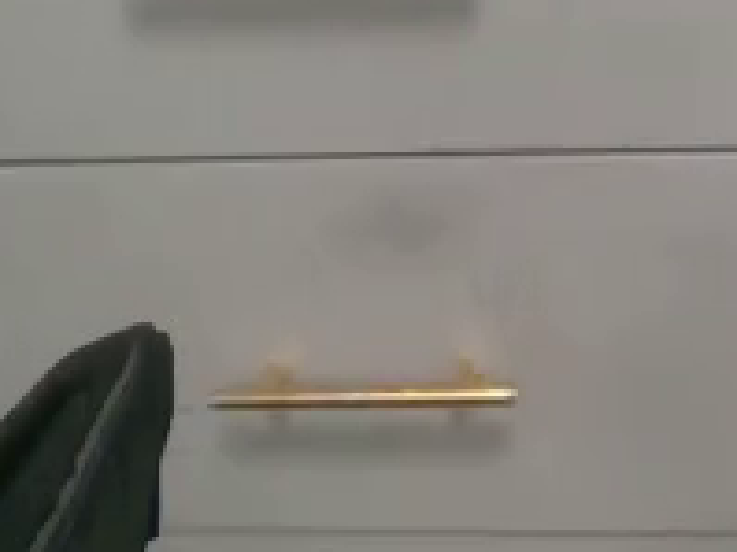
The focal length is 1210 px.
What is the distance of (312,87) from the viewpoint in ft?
1.677

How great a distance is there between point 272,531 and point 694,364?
0.241 metres

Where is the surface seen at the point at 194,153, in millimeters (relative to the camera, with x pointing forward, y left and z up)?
(537, 71, 50)

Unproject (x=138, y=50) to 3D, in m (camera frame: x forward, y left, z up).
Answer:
(0.518, 0.089, 0.089)

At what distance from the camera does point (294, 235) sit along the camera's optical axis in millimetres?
547

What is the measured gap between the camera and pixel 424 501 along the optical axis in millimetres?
610

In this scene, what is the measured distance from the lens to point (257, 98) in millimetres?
519

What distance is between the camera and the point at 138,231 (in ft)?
1.844

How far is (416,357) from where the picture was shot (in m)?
0.567

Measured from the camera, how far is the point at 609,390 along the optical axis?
55.5 cm

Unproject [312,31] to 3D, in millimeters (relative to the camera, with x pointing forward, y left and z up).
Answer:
(499, 19, 95)

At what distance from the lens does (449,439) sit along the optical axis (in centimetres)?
58.7

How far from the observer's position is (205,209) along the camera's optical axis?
1.804 ft

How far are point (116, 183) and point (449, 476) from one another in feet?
0.681

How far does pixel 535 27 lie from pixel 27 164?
23.0cm

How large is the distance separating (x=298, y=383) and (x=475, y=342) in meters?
0.090
